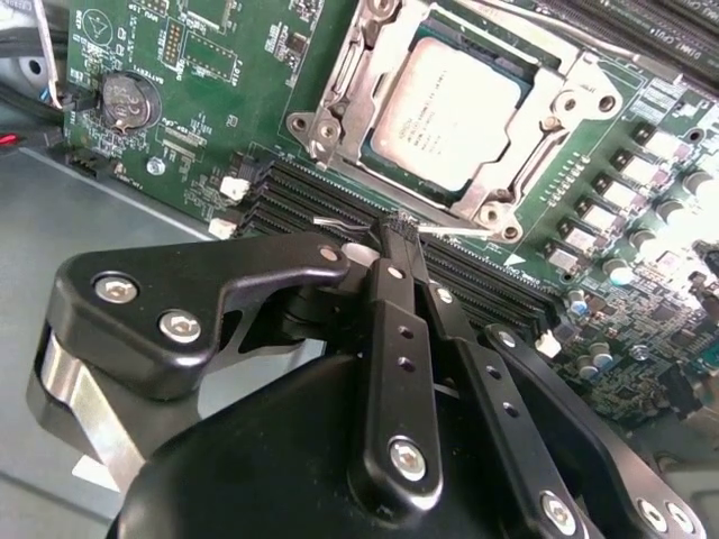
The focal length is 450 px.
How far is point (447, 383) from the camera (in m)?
0.101
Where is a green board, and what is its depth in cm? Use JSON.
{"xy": [202, 66], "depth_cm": 16.9}
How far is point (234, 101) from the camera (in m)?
0.173
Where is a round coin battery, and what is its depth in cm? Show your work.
Location: (125, 101)
Edge pixels: (100, 102), (161, 102)
Size in the image = 161 - 100 = 61 px
Actual size ≈ 2.5 cm
Depth = focal length * actual size / size in the image = 450 * 2.5 / 61 = 18.4 cm
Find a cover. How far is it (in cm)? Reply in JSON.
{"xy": [508, 177], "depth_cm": 16.2}
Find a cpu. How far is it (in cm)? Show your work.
Location: (448, 109)
Edge pixels: (421, 176), (477, 60)
Size in the image = sqrt((477 - 421)^2 + (176 - 60)^2) = 129 px
Actual size ≈ 4.3 cm
Depth = focal length * actual size / size in the image = 450 * 4.3 / 129 = 15.0 cm
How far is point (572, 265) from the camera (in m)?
0.181
